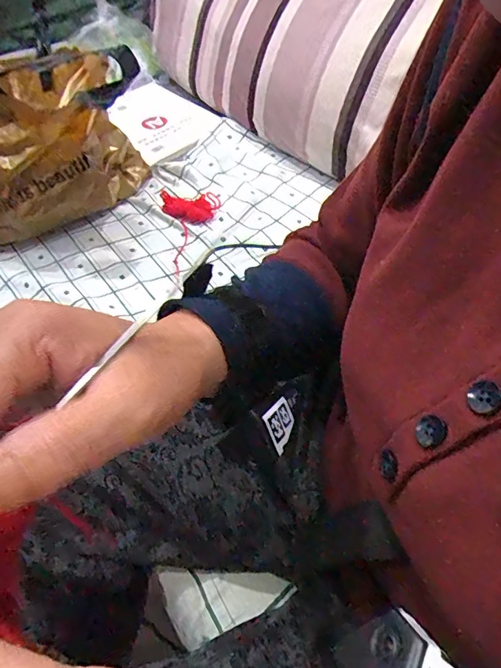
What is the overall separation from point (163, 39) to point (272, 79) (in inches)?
14.19

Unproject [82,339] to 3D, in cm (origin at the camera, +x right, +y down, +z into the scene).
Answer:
(-6.3, 0.2, 17.8)

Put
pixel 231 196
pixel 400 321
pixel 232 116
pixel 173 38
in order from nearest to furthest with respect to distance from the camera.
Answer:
pixel 400 321, pixel 231 196, pixel 232 116, pixel 173 38

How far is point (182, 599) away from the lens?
1.413 feet

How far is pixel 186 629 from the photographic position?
43.0cm

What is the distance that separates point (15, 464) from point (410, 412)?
146mm

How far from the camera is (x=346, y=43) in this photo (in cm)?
61.4

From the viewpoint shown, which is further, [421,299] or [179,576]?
[179,576]

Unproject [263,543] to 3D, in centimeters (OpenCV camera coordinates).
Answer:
(1.1, 17.8, 40.3)

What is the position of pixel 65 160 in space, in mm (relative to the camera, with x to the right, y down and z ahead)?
(-230, -214, 586)

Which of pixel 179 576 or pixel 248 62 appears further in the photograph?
pixel 248 62

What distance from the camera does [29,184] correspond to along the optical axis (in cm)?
56.1

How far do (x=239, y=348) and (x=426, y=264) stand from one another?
4.80 inches

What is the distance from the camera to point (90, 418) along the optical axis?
0.528 ft

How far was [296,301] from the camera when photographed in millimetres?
311

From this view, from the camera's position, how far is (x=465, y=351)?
18.4 centimetres

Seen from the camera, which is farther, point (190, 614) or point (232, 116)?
point (232, 116)

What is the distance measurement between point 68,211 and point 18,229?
0.213ft

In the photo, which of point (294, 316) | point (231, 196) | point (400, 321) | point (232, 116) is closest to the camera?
point (400, 321)

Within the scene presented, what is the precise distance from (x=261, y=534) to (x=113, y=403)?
0.279 m

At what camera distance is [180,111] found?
32.21 inches

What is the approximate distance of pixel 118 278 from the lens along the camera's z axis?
1.953 feet

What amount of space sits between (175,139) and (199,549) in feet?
2.058
